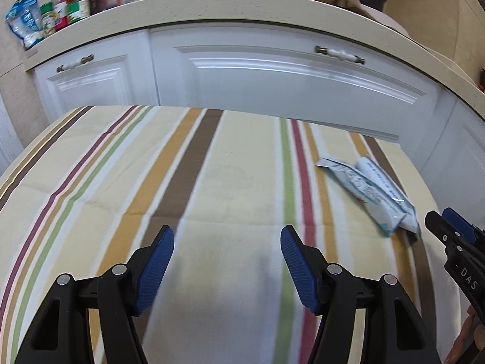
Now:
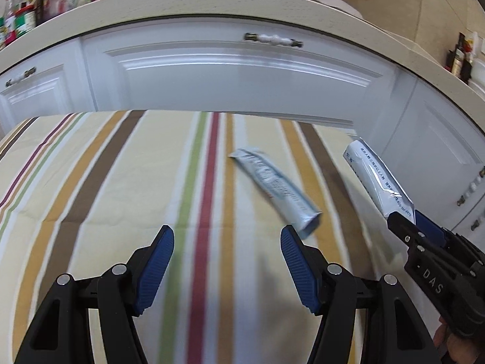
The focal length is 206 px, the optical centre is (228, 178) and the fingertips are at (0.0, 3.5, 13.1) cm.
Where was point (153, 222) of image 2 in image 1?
[262, 220]
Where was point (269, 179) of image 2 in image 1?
[362, 187]
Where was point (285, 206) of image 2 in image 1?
[379, 210]
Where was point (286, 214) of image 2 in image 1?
[377, 217]
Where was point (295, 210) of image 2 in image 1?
[389, 213]
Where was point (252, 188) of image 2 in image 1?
[342, 194]
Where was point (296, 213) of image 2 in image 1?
[389, 216]
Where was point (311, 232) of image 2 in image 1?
[391, 233]
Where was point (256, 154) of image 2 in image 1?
[344, 164]
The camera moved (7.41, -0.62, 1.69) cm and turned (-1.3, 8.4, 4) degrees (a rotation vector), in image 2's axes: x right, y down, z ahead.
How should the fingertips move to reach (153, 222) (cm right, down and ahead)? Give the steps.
In image 1: (262, 220)
Lens distortion: too large to triangulate
Estimated depth ≈ 17.5 cm
Right of the camera ≈ -6.8 cm
Down from the camera ≈ 4.0 cm
From the fingertips = (right, down, depth) − fingertips = (-6.8, 4.0, 17.5) − (0.0, 3.5, 13.1) = (-6.8, 0.5, 4.4) cm
Is that point where the fingertips would close? no
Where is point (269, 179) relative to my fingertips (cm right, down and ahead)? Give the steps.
In image 1: (362, 187)
Lens distortion: too large to triangulate
Estimated depth ≈ 19.1 cm
Right of the camera = (x − centre x) × depth / focal length = (269 − 228) × 19.1 / 206 = 3.8 cm
Down from the camera = (y − centre y) × depth / focal length = (179 − 178) × 19.1 / 206 = 0.1 cm
From the fingertips = (right, down, depth) − fingertips = (3.8, 0.1, 19.1) − (0.0, 3.5, 13.1) = (3.8, -3.4, 6.0) cm
Is that point where the fingertips would close? no
